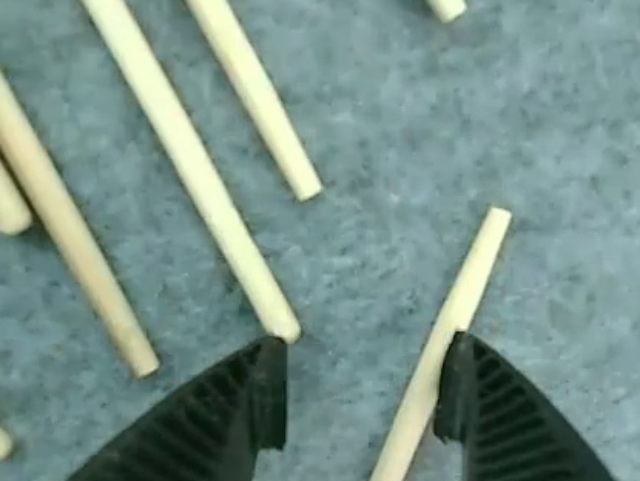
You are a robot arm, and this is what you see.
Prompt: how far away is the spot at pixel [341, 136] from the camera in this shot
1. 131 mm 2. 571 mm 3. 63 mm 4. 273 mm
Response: 1. 131 mm

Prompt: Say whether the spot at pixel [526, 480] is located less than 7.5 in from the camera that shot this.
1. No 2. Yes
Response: 2. Yes

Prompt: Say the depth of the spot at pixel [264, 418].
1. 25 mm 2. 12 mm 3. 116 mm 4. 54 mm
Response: 3. 116 mm

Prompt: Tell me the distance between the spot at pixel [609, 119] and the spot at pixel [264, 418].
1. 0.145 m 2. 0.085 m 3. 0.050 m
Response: 2. 0.085 m

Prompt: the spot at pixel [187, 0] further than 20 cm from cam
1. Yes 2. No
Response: 2. No

